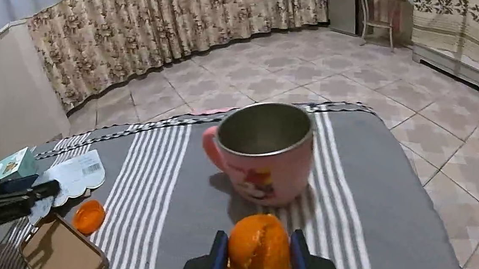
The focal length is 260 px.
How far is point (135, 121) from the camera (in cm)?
143.1
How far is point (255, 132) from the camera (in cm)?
23.4
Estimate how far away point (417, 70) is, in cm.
152.5
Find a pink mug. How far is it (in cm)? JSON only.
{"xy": [269, 157], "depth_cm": 17.8}
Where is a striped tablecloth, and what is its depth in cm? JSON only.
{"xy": [155, 182], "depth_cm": 27.4}
